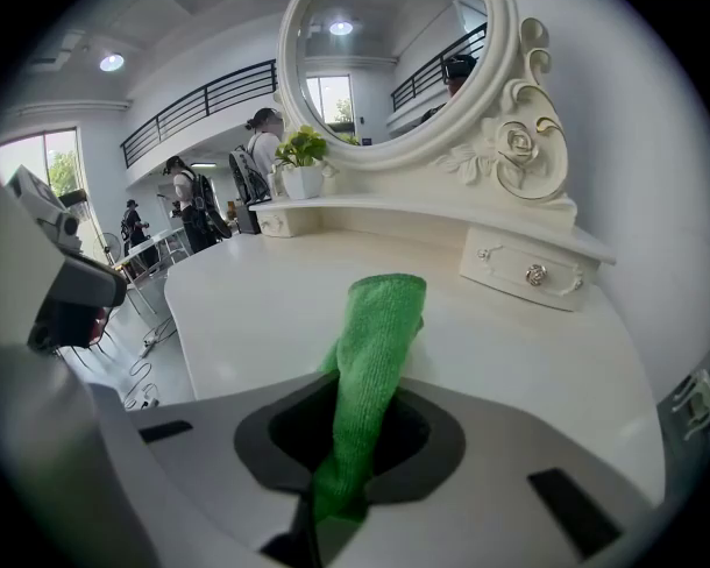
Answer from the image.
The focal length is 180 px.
Input: Find a green cloth. Give the pixel, then the depth in centimetres.
Output: (375, 340), 7.7 centimetres
Input: How far back from the lens is the surface at (328, 134)? Use centimetres.
Output: 34.6 centimetres.
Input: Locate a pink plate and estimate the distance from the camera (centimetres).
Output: This image doesn't seem to have a pink plate in it.
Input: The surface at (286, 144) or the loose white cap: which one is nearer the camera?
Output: I'd need a view that shows the loose white cap, and this one doesn't.
